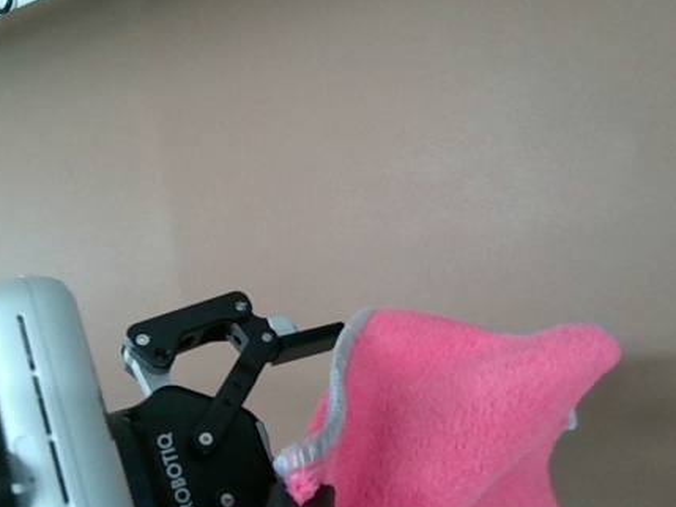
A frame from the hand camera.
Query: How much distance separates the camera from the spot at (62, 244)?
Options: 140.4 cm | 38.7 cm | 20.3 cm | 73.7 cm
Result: 73.7 cm
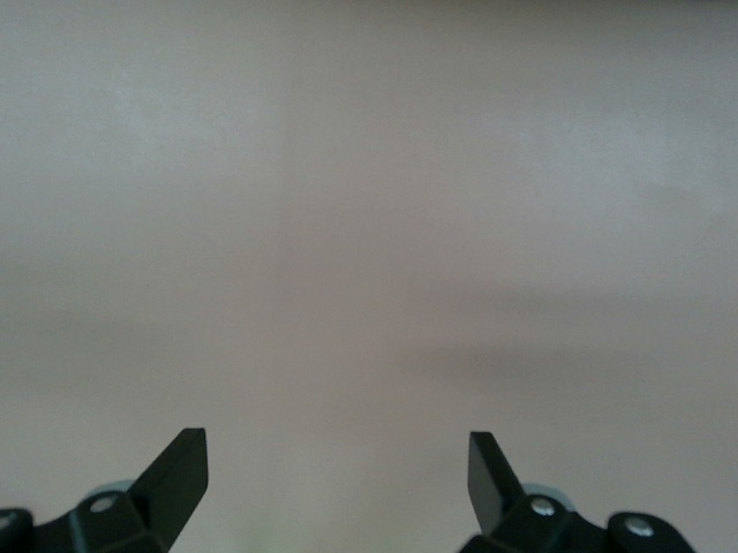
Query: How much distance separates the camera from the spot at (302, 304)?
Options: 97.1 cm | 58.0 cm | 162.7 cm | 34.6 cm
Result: 58.0 cm
